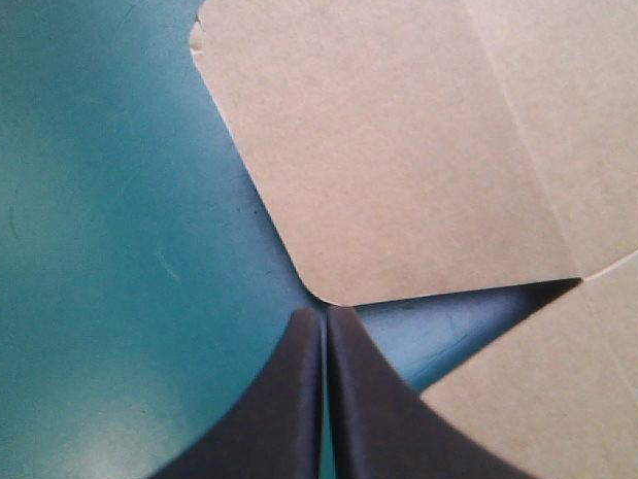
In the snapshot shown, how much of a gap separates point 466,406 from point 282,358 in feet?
0.442

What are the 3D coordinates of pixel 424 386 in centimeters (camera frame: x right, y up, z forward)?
(4.3, -6.1, 21.5)

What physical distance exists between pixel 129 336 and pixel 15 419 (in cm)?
5.4

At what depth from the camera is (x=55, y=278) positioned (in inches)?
8.95

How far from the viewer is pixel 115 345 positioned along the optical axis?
0.726 ft

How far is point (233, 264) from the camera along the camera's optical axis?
0.752ft

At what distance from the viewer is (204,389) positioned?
21.7 cm

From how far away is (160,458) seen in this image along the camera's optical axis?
0.695ft

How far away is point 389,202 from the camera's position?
0.656 feet

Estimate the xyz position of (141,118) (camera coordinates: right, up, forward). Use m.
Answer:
(-0.086, 0.059, 0.245)

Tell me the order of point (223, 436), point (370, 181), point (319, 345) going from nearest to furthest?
point (223, 436) → point (319, 345) → point (370, 181)

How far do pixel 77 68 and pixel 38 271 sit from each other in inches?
3.99

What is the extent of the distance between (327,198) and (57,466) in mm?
153

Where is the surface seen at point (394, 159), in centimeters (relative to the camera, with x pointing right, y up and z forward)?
(2.9, 3.1, 19.5)

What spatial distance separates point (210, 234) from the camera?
0.232 metres

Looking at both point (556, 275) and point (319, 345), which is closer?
point (319, 345)

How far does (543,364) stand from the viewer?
0.206 meters

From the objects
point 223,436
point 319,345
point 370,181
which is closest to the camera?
point 223,436

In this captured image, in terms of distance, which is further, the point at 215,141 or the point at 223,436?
the point at 215,141

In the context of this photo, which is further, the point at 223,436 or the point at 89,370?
the point at 89,370

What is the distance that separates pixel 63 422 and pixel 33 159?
4.69 inches

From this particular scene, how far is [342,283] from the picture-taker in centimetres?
21.0

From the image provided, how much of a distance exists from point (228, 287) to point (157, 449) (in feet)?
0.229
